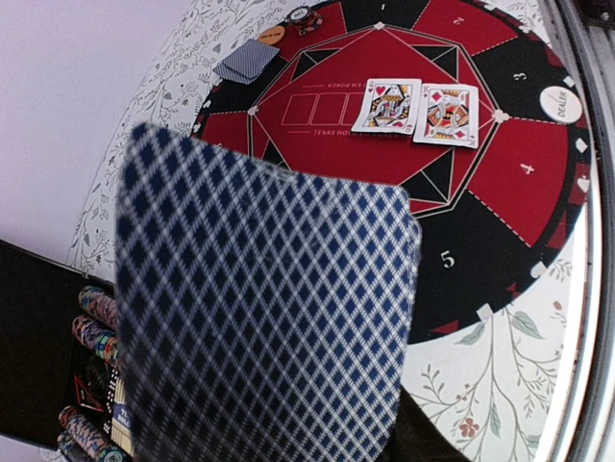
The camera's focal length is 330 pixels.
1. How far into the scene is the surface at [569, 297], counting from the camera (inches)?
~8.0 inches
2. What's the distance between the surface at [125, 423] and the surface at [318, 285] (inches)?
~15.1 inches
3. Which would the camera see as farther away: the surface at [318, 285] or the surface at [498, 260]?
the surface at [498, 260]
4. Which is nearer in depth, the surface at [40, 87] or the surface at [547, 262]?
the surface at [547, 262]
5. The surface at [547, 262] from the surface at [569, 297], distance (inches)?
~1.4 inches
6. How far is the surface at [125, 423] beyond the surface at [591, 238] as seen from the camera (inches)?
~3.6 inches
